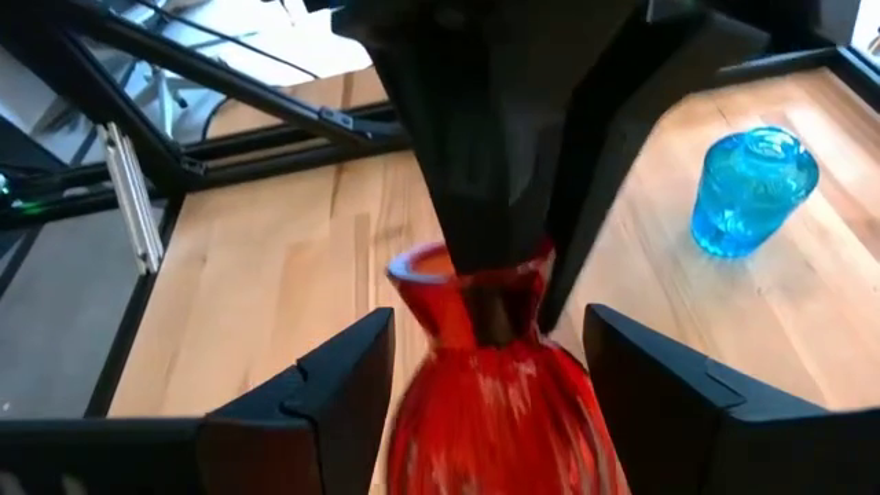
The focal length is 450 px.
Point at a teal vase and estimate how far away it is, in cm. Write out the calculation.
Location: (750, 191)
Edges: (706, 152), (782, 224)
Size in pixels = √((782 − 706)² + (224 − 152)²) = 105 px
Actual size ≈ 7.3 cm
Depth = focal length × actual size / size in pixels = 450 × 7.3 / 105 = 31.3 cm
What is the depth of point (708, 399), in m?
0.062
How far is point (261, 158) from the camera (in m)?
0.519
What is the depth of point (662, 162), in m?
0.430
